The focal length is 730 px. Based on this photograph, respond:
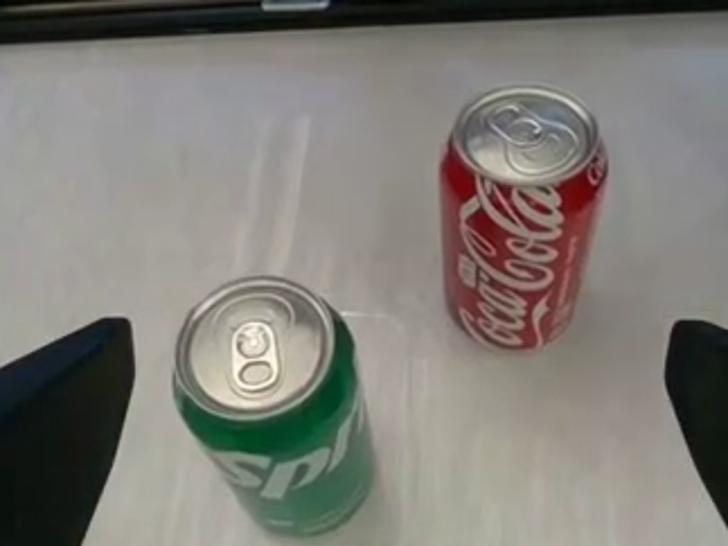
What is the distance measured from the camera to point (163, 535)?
0.330 meters

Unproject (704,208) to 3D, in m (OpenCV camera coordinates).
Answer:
(0.180, -0.035, 0.399)

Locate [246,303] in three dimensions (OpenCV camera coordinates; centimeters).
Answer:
(-4.0, 1.0, 24.8)

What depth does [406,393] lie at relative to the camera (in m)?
0.356

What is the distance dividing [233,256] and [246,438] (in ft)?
0.645

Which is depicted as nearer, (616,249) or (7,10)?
(616,249)

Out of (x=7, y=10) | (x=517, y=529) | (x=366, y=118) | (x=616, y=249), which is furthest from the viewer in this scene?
(x=7, y=10)

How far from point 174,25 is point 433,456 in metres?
0.374

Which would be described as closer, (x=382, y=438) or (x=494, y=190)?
(x=494, y=190)

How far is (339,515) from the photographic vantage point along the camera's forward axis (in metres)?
0.303

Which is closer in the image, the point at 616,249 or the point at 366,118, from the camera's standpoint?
the point at 616,249

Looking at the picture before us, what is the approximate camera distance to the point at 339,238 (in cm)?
41.4

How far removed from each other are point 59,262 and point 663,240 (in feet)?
1.113

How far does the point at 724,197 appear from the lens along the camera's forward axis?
1.317 ft

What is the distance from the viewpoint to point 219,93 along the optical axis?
19.42 inches

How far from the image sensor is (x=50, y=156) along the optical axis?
0.477 meters

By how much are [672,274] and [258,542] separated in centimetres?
24.0

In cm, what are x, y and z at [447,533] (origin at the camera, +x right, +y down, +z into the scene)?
(3.5, 11.0, 32.0)

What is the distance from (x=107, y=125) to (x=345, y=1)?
190 mm

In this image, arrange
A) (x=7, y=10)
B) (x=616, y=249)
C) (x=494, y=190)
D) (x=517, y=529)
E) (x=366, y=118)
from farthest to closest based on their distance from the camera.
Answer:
1. (x=7, y=10)
2. (x=366, y=118)
3. (x=616, y=249)
4. (x=517, y=529)
5. (x=494, y=190)

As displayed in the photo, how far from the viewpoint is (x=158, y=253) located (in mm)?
421

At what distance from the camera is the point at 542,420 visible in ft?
1.126

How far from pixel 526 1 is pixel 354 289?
0.246 metres
